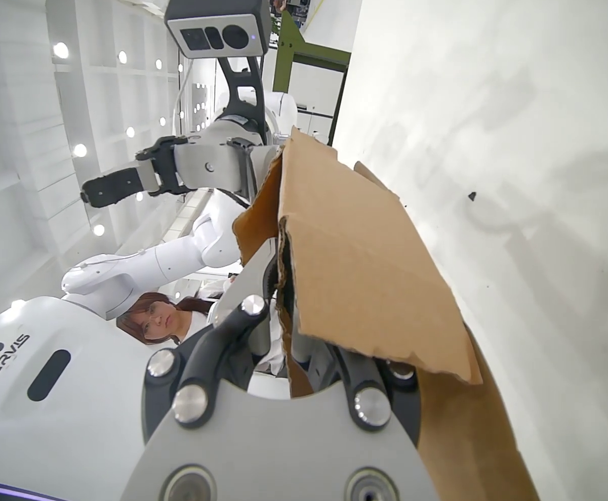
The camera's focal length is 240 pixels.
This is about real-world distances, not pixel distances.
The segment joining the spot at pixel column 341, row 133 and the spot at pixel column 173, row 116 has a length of 658cm.
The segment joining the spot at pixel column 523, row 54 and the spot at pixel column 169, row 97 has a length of 712cm.
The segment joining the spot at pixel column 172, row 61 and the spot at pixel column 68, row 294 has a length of 710cm.
